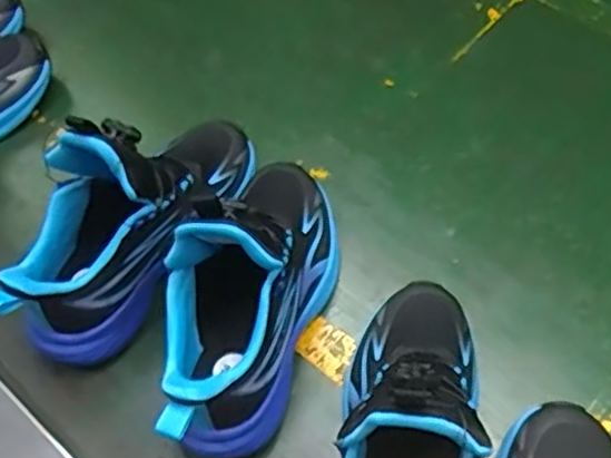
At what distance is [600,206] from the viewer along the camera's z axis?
0.594 metres

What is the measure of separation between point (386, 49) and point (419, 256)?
0.234 metres

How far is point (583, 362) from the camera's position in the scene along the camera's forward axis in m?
0.523

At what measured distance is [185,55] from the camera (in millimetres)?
738

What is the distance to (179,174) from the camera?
55.5 centimetres

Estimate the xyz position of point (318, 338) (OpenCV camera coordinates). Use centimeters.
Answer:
(1.0, 8.2, 55.3)

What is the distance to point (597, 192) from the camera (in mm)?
600

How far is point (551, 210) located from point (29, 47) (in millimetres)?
491

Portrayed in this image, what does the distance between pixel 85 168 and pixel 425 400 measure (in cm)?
30.0

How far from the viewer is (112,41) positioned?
2.436 ft

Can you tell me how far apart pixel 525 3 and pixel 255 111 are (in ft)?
0.961

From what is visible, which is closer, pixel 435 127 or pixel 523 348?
pixel 523 348

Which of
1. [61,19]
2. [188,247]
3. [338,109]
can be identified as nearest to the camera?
[188,247]

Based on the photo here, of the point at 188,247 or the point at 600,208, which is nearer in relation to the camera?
the point at 188,247

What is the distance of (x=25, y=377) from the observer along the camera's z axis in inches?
21.80

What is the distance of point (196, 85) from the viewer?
0.712m

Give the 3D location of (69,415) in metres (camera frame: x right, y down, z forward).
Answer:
(-0.174, 0.137, 0.546)

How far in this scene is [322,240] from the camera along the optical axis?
0.555m

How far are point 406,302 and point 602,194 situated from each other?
0.697 feet

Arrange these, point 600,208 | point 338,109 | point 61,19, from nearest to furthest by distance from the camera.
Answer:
point 600,208, point 338,109, point 61,19

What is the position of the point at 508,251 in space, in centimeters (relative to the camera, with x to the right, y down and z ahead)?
(16.0, 1.8, 57.6)

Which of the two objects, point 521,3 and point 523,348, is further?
point 521,3

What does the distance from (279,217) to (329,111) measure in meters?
0.176
